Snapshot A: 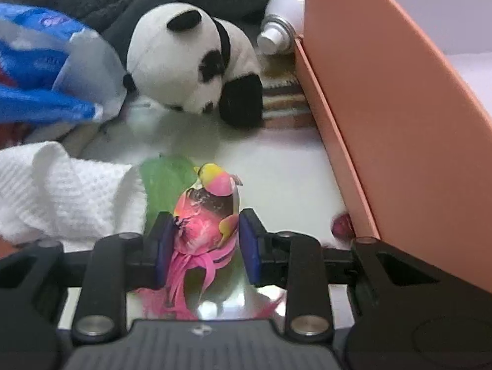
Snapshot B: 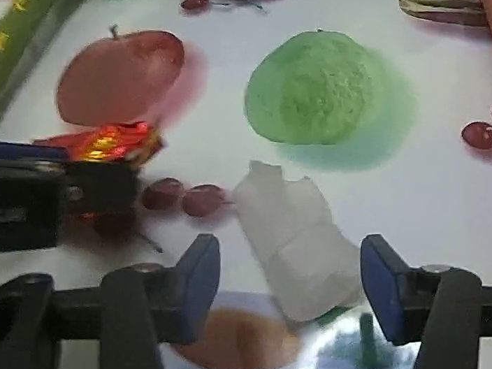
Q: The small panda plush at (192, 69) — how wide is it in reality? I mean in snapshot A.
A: ~0.054m
